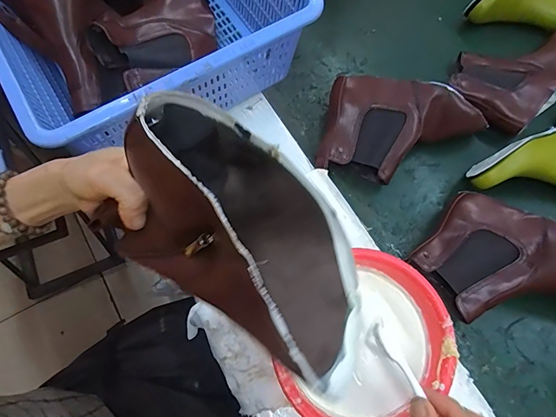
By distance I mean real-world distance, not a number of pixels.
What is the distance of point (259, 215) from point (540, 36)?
29.65 inches

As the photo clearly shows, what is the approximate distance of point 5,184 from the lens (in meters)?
0.324

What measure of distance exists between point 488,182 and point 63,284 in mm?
1226

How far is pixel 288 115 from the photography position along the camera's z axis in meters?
0.621

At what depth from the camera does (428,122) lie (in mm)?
560

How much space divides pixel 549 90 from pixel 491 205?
243mm

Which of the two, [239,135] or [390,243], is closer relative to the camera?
[239,135]

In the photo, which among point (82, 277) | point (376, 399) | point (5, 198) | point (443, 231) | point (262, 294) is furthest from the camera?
point (82, 277)

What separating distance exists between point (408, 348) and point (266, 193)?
280 mm

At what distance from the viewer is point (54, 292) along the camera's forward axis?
118.2 centimetres

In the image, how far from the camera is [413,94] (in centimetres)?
55.0

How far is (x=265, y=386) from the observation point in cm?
42.7

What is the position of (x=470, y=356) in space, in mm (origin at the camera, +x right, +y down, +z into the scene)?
(254, 195, 487)

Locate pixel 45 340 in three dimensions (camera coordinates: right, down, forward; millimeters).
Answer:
(-734, 417, 1162)

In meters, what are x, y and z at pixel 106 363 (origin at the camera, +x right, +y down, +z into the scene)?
(-0.224, 0.202, 0.482)

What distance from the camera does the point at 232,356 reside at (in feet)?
1.467

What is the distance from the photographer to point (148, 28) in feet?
1.657

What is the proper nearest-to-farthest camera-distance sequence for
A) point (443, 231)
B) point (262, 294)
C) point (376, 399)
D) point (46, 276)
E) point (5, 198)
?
1. point (262, 294)
2. point (5, 198)
3. point (376, 399)
4. point (443, 231)
5. point (46, 276)

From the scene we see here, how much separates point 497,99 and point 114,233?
3.904 feet

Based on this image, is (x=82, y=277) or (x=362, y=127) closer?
(x=362, y=127)

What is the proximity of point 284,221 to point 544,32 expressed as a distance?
2.435 ft

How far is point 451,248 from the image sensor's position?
0.489 meters

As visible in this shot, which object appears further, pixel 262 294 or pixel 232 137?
pixel 232 137
